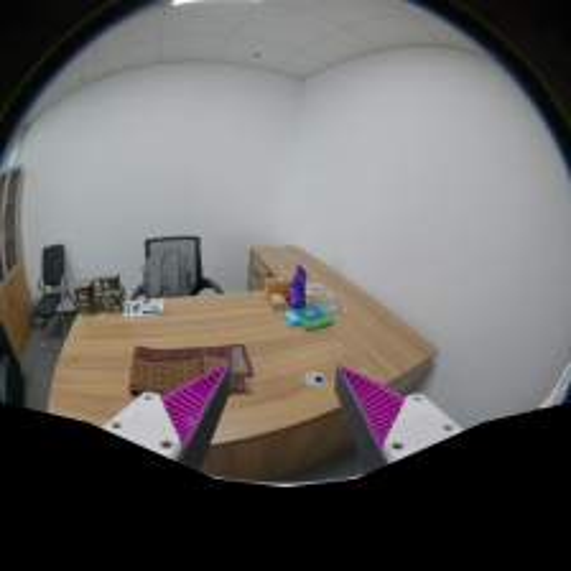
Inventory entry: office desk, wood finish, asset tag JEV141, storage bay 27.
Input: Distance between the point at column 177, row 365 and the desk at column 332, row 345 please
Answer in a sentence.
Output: The distance from the point at column 177, row 365 to the desk at column 332, row 345 is 57 cm.
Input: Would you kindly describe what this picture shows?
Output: A fisheye view of an office shows a curved wooden desk with a patterned cloth, some boxes and small colourful packages on it, dark chairs nearby, and two gripper fingers with purple ridged surfaces in the foreground.
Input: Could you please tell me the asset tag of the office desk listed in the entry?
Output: JEV141
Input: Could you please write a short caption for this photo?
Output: A robot gripper faces a wooden desk in a plain white office.
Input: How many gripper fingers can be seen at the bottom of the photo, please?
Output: Two gripper fingers
